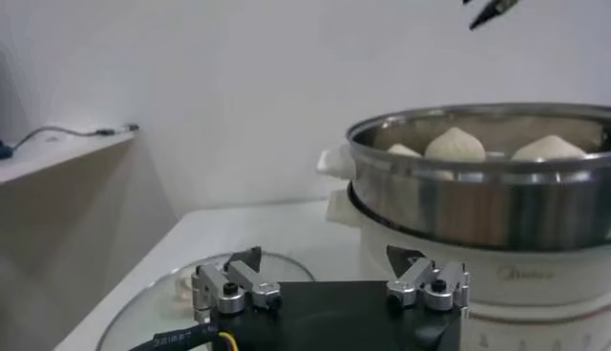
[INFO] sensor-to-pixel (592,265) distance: 23.9 centimetres
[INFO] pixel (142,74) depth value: 67.8 centimetres
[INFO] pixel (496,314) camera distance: 26.5 centimetres
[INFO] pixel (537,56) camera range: 62.4 centimetres
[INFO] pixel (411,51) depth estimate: 63.0 centimetres
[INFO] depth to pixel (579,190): 21.7 centimetres
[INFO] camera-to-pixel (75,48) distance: 66.7 centimetres
